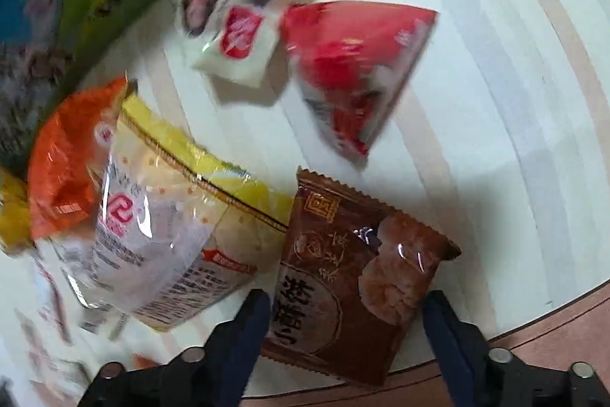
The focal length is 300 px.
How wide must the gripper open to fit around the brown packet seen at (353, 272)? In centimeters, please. ~5.4 cm
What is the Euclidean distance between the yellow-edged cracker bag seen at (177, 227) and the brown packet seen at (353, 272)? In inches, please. ~2.9 in
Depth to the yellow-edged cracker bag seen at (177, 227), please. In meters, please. ~0.112 m
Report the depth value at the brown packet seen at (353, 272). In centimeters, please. ~10.6 cm
